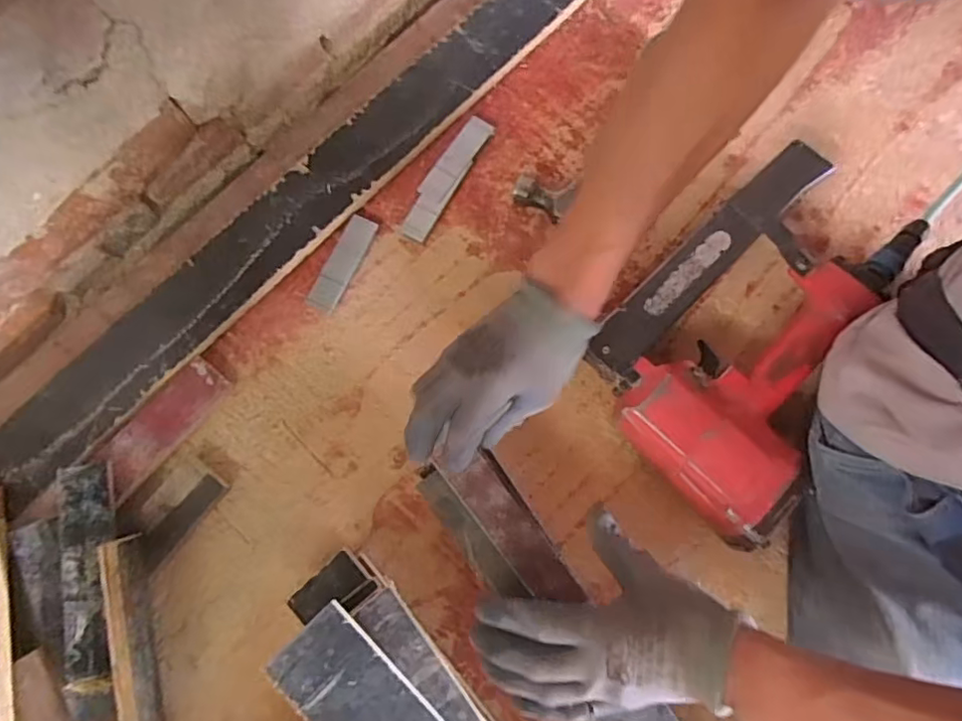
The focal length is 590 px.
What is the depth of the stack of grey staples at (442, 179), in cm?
58.3
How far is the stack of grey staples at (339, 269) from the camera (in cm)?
56.5
